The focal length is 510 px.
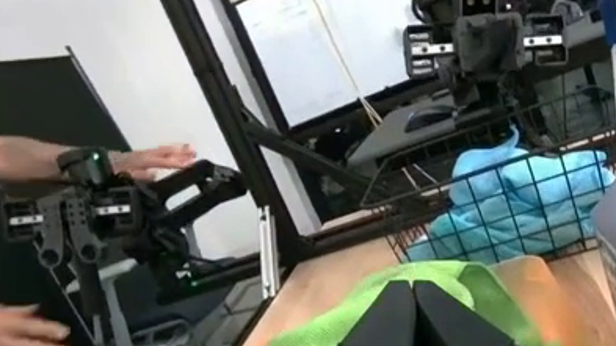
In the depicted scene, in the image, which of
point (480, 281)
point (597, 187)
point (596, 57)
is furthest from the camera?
point (596, 57)

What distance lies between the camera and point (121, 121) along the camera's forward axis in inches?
114.68

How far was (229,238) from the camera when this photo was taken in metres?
2.887

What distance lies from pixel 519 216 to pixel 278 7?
3.482 meters

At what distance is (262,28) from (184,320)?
2.305m

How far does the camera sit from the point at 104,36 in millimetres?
2897

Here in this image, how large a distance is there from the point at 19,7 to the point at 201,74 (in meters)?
2.357

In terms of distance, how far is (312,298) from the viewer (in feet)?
2.225

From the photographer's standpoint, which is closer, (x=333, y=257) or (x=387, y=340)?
(x=387, y=340)

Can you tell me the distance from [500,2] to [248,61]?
3436 millimetres

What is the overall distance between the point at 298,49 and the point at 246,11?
1.436ft

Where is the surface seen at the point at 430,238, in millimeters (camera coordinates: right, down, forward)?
(130, 70, 526)

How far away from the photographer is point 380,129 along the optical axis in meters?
1.517

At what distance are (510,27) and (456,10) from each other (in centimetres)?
11.9

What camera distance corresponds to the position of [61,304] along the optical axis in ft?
7.465

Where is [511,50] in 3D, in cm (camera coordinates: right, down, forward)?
(20.8, -12.5, 51.0)

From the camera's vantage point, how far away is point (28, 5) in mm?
2718

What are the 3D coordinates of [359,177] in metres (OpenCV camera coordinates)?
(0.084, 0.008, 0.806)

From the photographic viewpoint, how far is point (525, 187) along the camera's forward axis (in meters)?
0.477

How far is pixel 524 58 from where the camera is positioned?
1.760 ft

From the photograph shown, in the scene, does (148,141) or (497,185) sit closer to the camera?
(497,185)

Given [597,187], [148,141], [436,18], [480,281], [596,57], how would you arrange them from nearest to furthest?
[480,281] < [597,187] < [436,18] < [596,57] < [148,141]

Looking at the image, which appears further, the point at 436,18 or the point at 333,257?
the point at 333,257
